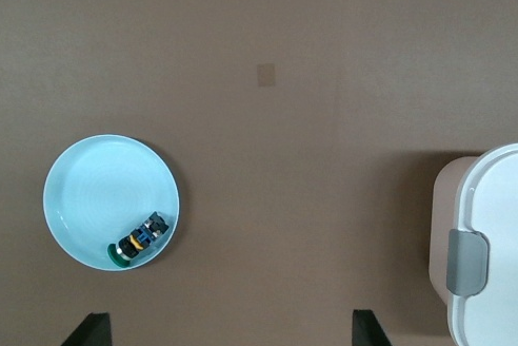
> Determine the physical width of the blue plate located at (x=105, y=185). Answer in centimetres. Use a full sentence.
The blue plate located at (x=105, y=185) has a width of 18.4 cm.
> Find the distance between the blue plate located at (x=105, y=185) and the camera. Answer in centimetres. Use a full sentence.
The blue plate located at (x=105, y=185) lies at roughly 56.3 cm from the camera.
